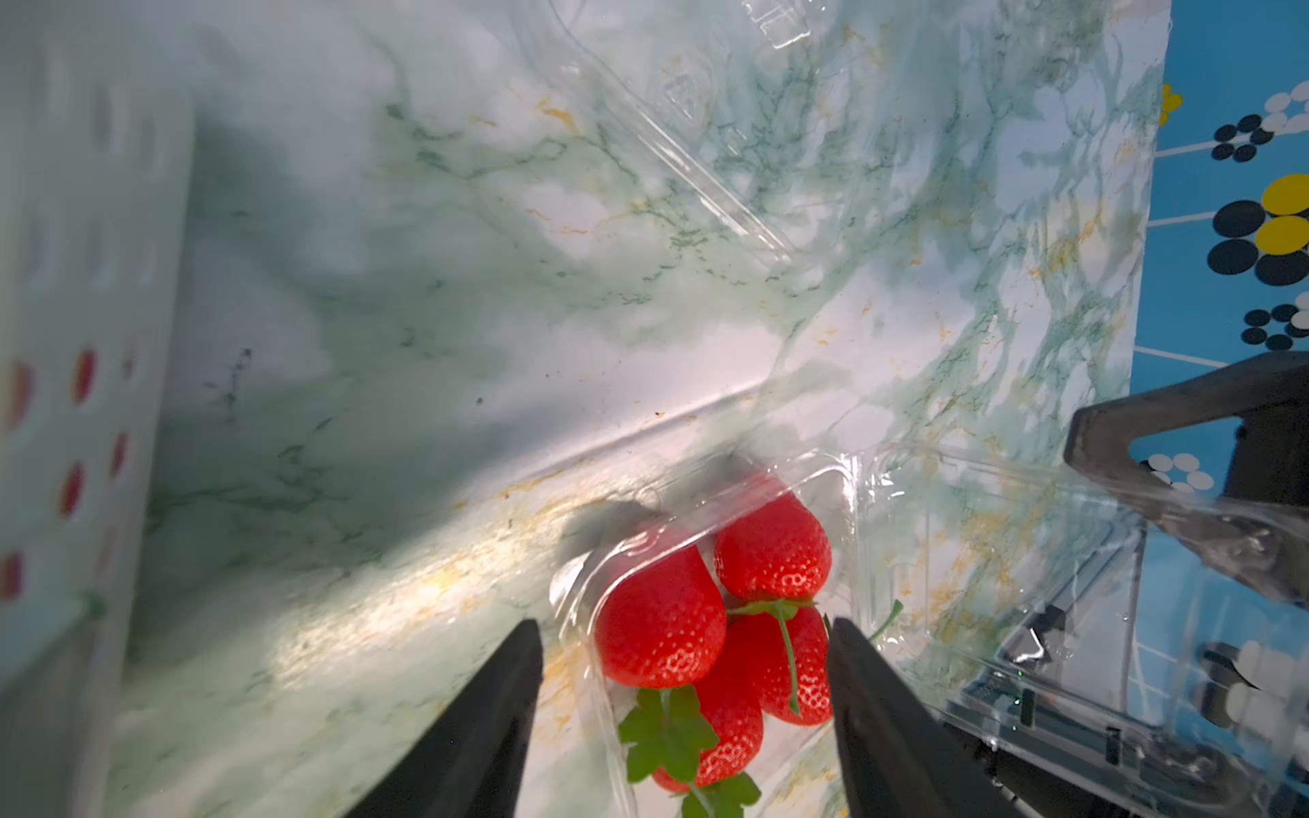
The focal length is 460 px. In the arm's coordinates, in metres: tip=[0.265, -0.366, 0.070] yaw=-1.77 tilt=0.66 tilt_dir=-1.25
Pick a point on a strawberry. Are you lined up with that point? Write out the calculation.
Strawberry: pixel (661, 623)
Spot straight below the gripper: (576, 537)
Offset right in the picture ~ 0.017 m
Offset up in the picture ~ -0.021 m
Picture right, in the arm's axes = (cos(yaw), sin(yaw)) = (cos(-1.77), sin(-1.77)) = (-0.198, -0.980)
Picture up, in the arm's axes = (-sin(yaw), cos(yaw)) = (0.980, -0.198)
Move = offset right * picture right + offset up * picture up = 0.017 * (-0.198, -0.980) + (-0.021) * (0.980, -0.198) = (-0.024, -0.013) m
Goal = tip + move = (0.265, -0.366) + (-0.024, -0.013) = (0.241, -0.379) m
Length of the move = sqrt((-0.024)**2 + (-0.013)**2) = 0.027 m
Lined up (within 0.02 m)? 0.027 >= 0.02, so no
